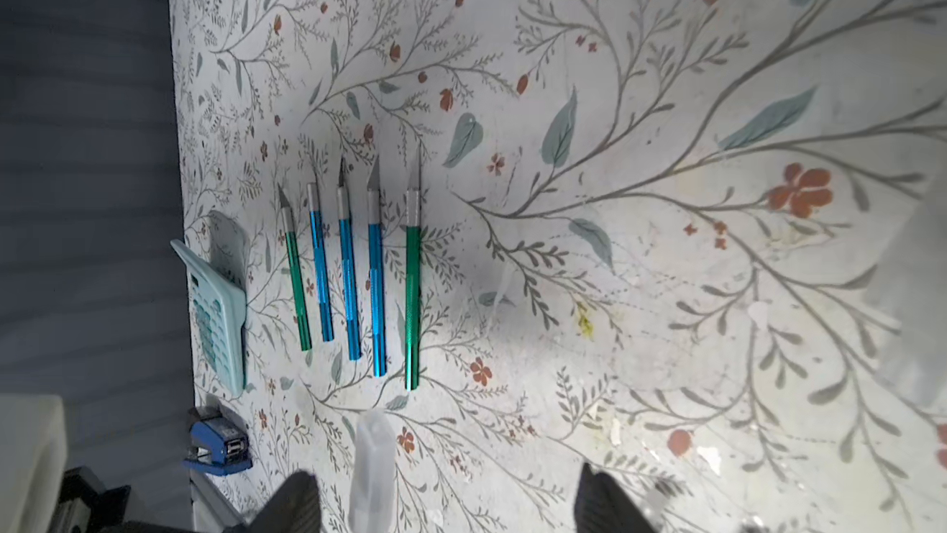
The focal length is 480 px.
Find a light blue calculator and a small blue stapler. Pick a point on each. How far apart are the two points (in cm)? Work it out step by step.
Light blue calculator: at (220, 308), depth ≈ 48.3 cm
Small blue stapler: at (220, 450), depth ≈ 51.3 cm
Difference in the image plane ≈ 14.5 cm
Depth difference = 51.3 - 48.3 = 3.0 cm
Distance = √(difference in the image plane² + depth difference²) = √(14.5² + 3.0²) = 14.8 cm
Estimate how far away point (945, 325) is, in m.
0.125
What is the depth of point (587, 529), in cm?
9.2
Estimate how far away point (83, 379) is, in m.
0.630
